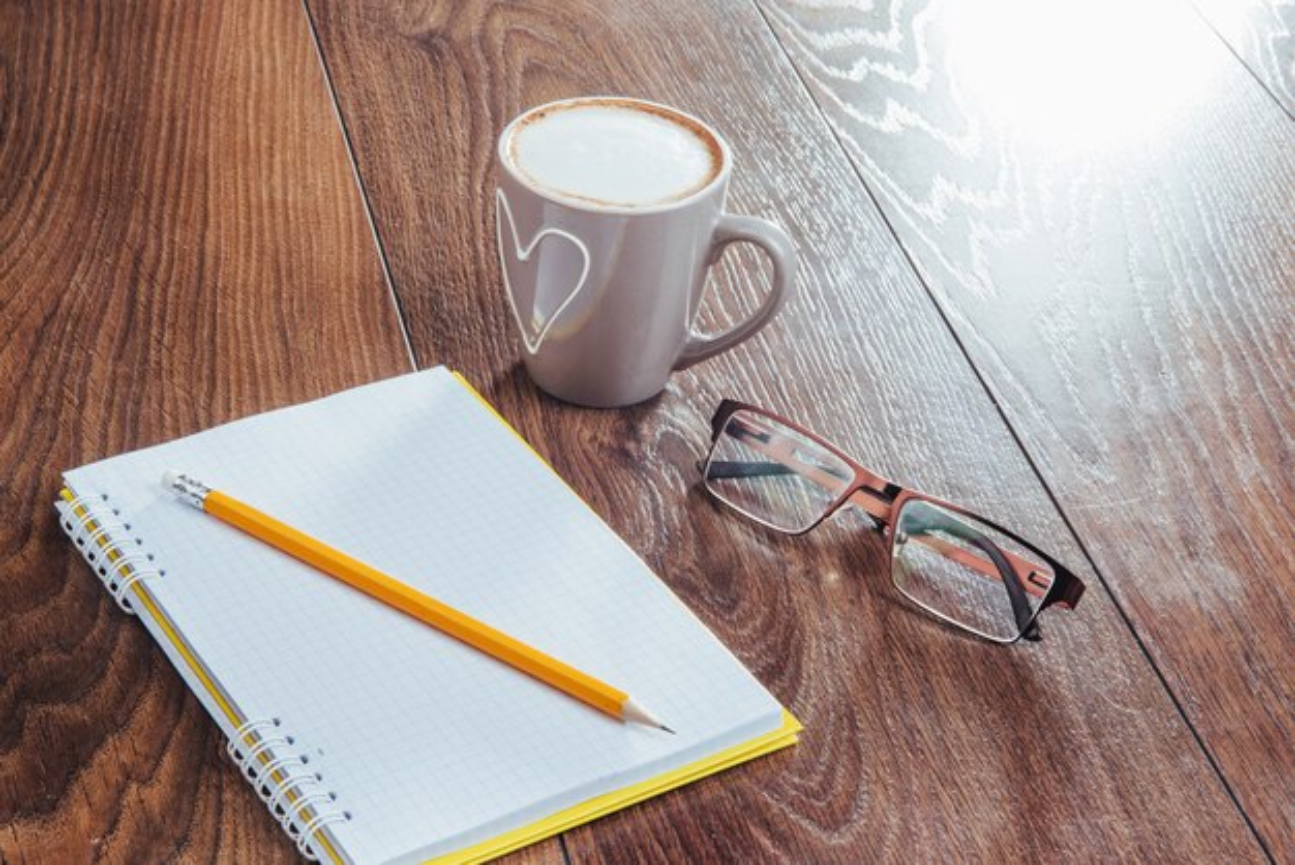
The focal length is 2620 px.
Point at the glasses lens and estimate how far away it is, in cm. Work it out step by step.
Pixel: (967, 572)
Endpoints: (894, 528), (1037, 609)
Size in pixels = √((1037 − 894)² + (609 − 528)²) = 164 px
Real size ≈ 5.4 cm
Depth = focal length × real size ÷ size in pixels = 2620 × 5.4 ÷ 164 = 86.3 cm
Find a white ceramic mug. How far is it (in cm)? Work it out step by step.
Pixel: (619, 251)
Endpoints: (603, 98), (636, 400)
Size in pixels = √((636 − 603)² + (400 − 98)²) = 304 px
Real size ≈ 10.3 cm
Depth = focal length × real size ÷ size in pixels = 2620 × 10.3 ÷ 304 = 88.8 cm
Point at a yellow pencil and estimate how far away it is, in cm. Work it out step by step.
Pixel: (410, 601)
Endpoints: (162, 476), (667, 729)
Size in pixels = √((667 − 162)² + (729 − 476)²) = 565 px
Real size ≈ 17.3 cm
Depth = focal length × real size ÷ size in pixels = 2620 × 17.3 ÷ 565 = 80.2 cm
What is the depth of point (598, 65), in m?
1.12
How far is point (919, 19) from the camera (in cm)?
120.1
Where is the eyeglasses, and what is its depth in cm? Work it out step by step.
Pixel: (911, 524)
Endpoints: (712, 433), (1072, 607)
Size in pixels = √((1072 − 712)² + (607 − 433)²) = 400 px
Real size ≈ 13.2 cm
Depth = focal length × real size ÷ size in pixels = 2620 × 13.2 ÷ 400 = 86.5 cm
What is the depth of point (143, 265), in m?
0.96
